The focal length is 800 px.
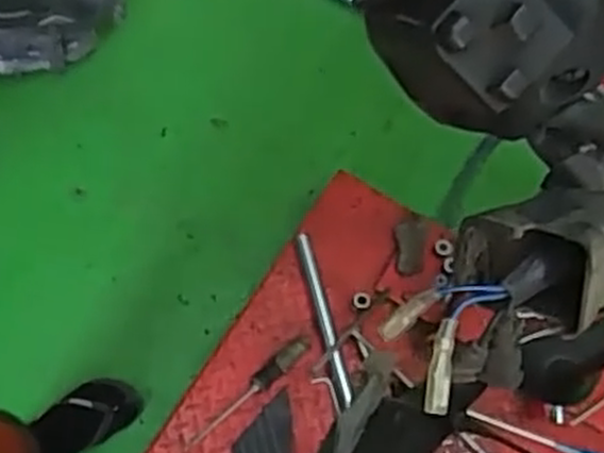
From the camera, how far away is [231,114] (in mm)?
1577

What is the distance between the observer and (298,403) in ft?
4.064

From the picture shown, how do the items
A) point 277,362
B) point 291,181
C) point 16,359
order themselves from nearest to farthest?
point 277,362
point 16,359
point 291,181

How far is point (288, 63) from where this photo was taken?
5.305ft

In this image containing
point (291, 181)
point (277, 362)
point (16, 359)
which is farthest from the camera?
point (291, 181)

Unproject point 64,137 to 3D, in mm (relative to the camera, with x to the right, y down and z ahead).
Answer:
(-447, -170, 1480)

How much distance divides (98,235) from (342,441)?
110.0 centimetres

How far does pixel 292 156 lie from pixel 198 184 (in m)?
0.195

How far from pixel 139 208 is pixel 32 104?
0.967ft

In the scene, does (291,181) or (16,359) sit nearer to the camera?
(16,359)

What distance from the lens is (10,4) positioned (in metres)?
1.455

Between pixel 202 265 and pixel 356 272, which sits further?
pixel 202 265

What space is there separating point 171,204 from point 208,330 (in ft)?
0.816

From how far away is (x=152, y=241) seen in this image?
1.444m

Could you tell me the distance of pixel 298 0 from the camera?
1.674 meters

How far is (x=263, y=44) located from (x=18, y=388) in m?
0.813

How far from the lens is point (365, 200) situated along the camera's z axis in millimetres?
1365

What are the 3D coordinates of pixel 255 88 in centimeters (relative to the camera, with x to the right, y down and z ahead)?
(-9.3, -26.7, 159.4)

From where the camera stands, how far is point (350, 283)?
4.243 feet

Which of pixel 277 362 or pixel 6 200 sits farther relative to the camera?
pixel 6 200

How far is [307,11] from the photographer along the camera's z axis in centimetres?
167.3

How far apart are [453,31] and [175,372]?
1.247 m

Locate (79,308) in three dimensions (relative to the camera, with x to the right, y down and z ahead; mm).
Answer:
(-403, 149, 1414)
